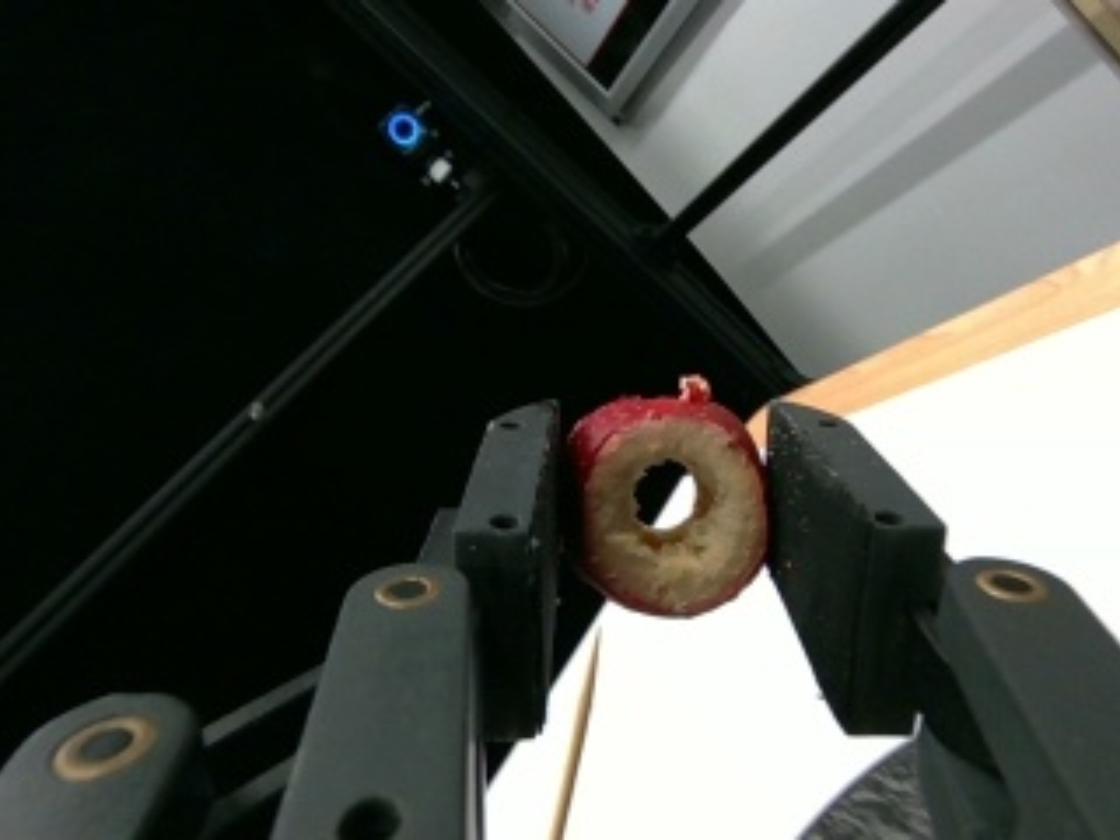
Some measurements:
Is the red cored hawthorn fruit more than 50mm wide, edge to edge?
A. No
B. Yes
A
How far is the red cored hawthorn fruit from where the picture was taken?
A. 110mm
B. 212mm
A
